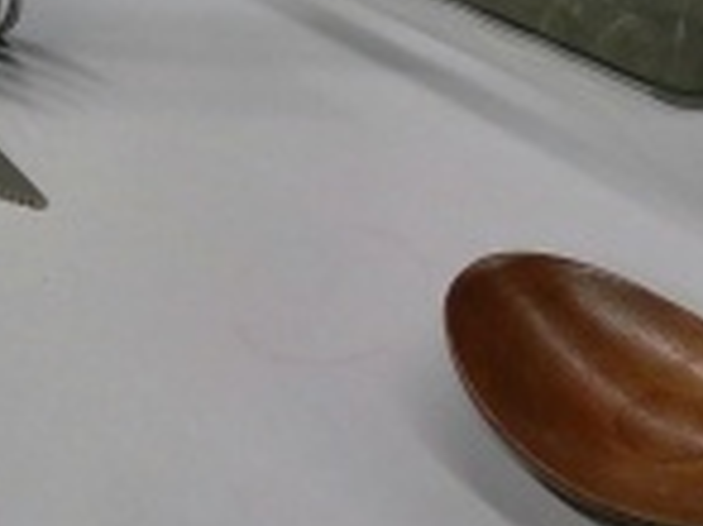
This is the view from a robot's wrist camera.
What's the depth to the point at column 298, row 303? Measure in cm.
20.1 cm
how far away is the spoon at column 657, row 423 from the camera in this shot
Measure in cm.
15.5 cm
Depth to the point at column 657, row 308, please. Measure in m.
0.163 m
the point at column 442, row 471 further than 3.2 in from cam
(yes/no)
yes
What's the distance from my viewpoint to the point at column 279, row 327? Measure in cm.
19.6 cm
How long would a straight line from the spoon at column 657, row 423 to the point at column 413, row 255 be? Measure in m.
0.067 m
